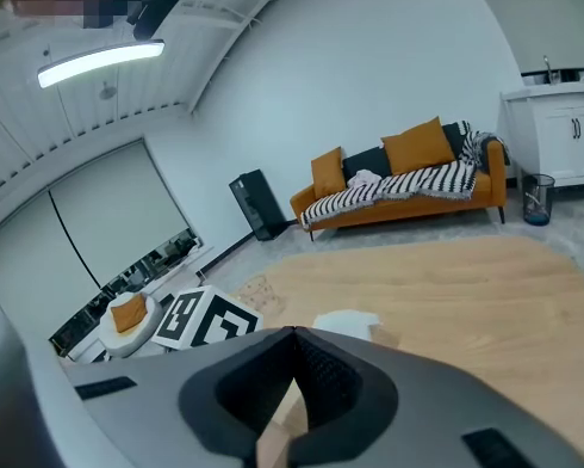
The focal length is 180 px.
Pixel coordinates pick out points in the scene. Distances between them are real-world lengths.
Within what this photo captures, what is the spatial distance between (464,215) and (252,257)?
7.625 feet

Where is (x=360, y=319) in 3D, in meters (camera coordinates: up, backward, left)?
(-0.134, -0.256, -0.108)

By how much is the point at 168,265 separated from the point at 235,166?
195.6 centimetres

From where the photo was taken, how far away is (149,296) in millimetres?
1981

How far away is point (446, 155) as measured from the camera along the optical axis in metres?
1.038

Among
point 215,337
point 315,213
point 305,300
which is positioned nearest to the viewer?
point 215,337

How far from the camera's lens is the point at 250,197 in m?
2.482

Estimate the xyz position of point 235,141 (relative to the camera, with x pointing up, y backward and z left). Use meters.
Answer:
(1.435, -2.592, 0.881)

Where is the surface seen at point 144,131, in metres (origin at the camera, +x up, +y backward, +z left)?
(1.650, -2.246, 2.361)

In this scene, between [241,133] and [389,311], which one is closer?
[389,311]

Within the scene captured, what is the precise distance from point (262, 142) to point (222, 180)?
119.5 centimetres

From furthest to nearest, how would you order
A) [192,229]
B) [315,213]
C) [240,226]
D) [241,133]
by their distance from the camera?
[240,226] → [192,229] → [241,133] → [315,213]

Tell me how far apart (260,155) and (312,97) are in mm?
1112

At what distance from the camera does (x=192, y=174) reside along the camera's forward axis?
9.113 feet

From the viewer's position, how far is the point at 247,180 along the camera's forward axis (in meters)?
2.452

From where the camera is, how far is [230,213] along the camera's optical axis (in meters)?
3.194

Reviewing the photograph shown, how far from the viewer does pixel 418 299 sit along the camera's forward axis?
0.941ft

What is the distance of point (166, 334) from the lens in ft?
0.431

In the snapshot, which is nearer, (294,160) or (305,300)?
(305,300)

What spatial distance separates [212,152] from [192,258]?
6.229 ft

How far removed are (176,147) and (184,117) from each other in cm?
62.3

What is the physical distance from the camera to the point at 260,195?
2583mm
